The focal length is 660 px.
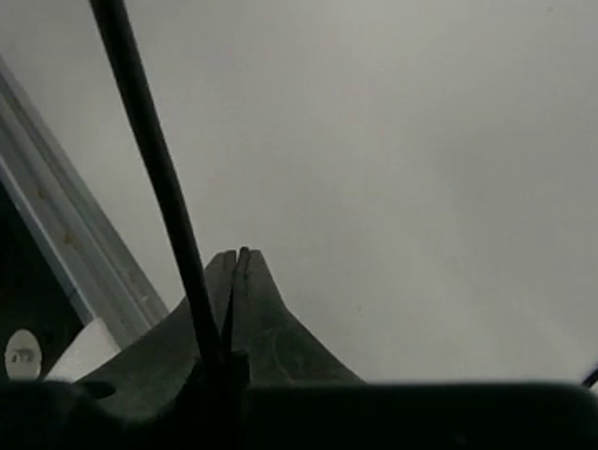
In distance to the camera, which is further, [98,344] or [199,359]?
[98,344]

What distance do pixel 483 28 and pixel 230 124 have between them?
0.115 meters

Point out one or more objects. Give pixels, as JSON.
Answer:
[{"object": "thin black cable", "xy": [119, 47]}]

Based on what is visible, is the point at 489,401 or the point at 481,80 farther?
the point at 481,80

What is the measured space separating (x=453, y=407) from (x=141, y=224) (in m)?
0.293

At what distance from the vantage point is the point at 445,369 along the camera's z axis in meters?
0.231

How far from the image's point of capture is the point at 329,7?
0.268 m

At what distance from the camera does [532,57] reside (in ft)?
0.733

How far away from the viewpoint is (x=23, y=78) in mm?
376

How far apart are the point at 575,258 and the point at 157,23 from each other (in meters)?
0.223

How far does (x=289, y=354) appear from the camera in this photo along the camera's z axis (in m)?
0.088

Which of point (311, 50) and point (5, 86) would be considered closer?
point (311, 50)

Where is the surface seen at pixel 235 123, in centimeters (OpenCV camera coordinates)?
(-2.9, -4.6, 28.9)

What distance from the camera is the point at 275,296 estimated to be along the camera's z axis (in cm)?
11.4

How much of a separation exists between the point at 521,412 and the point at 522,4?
8.72 inches

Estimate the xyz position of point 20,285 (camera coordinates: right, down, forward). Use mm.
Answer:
(-152, 33, 350)

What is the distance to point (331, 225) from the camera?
25.9cm

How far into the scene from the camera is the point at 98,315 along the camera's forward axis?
1.059ft
